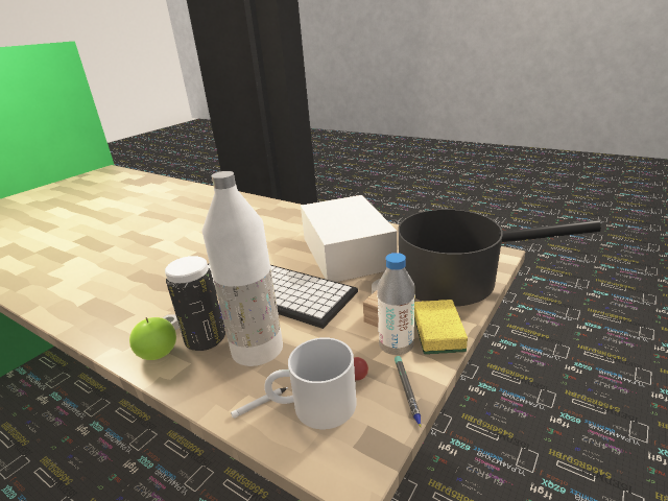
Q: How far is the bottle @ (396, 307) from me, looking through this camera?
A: Roughly 2.2 ft from the viewpoint.
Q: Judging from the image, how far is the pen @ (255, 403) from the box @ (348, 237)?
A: 1.3 ft or so.
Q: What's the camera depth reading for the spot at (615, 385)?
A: 4.6 ft.
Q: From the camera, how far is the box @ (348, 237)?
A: Depth: 3.0 ft.
